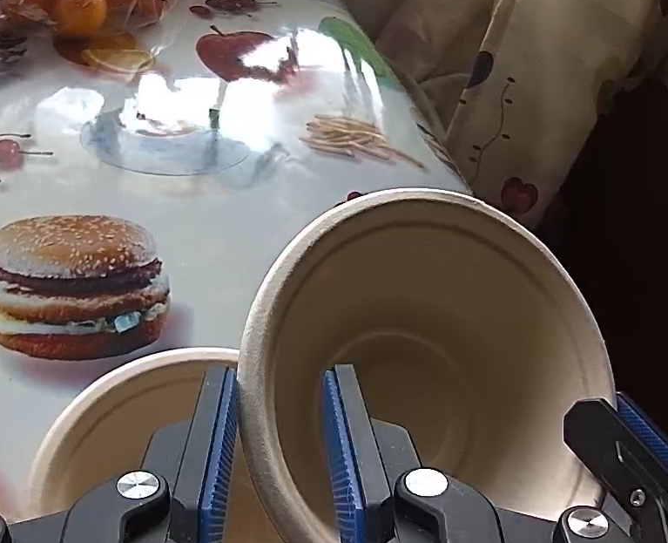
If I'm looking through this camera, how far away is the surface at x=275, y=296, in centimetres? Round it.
14 centimetres.
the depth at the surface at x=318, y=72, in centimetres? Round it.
42 centimetres.
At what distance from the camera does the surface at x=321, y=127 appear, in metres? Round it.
0.38 metres.
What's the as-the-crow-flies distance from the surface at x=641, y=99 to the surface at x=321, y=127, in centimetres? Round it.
74 centimetres.
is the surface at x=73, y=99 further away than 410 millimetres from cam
No.
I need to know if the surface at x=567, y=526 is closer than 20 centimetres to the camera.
Yes.
